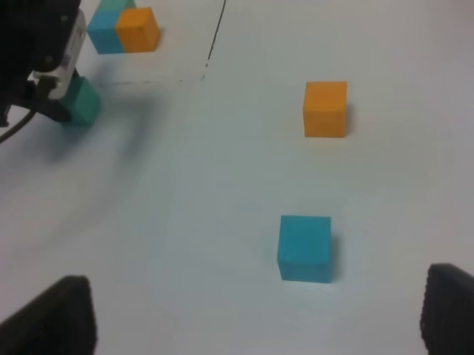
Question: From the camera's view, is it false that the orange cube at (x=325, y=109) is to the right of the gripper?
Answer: no

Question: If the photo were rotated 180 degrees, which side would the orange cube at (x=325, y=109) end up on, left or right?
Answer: left

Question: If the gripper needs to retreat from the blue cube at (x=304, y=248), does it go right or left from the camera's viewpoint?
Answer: left

